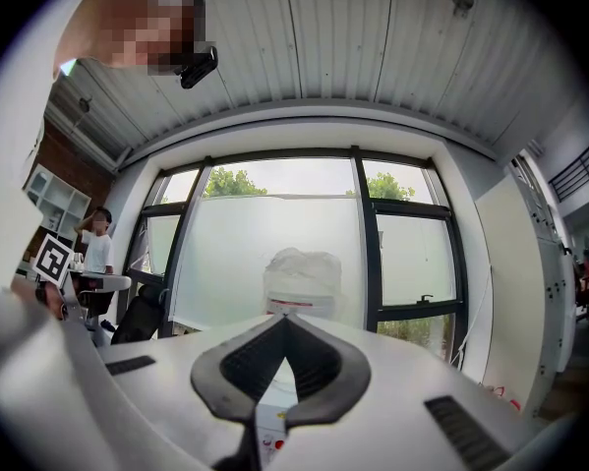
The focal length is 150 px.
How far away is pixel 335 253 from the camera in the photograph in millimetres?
1064

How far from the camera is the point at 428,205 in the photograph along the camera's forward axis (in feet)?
3.478

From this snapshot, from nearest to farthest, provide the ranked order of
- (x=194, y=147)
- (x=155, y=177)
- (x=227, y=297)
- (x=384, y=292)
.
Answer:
(x=384, y=292) < (x=227, y=297) < (x=194, y=147) < (x=155, y=177)

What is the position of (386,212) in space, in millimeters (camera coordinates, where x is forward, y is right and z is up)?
(1084, 737, 181)

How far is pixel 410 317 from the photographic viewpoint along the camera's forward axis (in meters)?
0.817

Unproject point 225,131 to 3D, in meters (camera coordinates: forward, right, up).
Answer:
(1.244, -0.685, 1.053)

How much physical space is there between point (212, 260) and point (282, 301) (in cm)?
96.8

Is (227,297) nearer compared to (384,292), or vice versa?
(384,292)

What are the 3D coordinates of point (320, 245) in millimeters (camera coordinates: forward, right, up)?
(1095, 189, -73)

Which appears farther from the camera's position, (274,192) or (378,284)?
(274,192)

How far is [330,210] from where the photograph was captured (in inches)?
46.68

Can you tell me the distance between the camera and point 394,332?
0.836 m

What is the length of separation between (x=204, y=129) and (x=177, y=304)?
175.3 centimetres

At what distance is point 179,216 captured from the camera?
1.351 m

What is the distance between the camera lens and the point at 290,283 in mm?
418

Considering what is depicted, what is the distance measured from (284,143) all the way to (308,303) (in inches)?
58.36

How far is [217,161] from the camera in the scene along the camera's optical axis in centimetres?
151.6

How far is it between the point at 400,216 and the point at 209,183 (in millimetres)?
1874

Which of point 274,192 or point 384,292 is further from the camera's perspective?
point 274,192

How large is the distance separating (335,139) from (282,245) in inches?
44.65

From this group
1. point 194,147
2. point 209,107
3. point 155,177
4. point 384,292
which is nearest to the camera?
point 384,292

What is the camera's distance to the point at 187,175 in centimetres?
156.2

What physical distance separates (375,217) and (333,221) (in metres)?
0.320
